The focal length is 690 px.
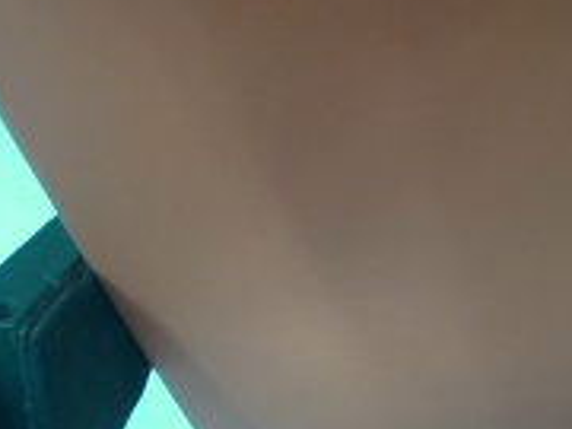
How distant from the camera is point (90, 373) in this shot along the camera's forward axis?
7.7 centimetres

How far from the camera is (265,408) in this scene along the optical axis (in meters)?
0.085

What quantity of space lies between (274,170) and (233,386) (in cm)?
3.8

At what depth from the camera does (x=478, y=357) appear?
2.71 inches

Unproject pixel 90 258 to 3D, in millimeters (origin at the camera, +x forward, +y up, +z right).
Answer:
(71, -4, -19)

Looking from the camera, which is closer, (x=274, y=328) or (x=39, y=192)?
(x=274, y=328)

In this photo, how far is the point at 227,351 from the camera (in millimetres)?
76

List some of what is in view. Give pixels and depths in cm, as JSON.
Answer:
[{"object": "orange phone case", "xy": [478, 144], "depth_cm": 4.7}]

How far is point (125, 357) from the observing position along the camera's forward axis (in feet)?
0.274

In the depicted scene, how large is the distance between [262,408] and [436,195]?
0.044m

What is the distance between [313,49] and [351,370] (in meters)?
0.042

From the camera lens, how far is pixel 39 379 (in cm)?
7.0

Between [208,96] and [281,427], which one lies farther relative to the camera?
[281,427]

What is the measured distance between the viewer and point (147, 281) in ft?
0.227

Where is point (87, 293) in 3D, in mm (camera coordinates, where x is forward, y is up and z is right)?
(75, -8, -20)

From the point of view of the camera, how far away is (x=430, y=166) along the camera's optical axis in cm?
4.9

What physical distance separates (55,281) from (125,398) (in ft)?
0.065

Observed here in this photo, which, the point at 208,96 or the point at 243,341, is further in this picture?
the point at 243,341
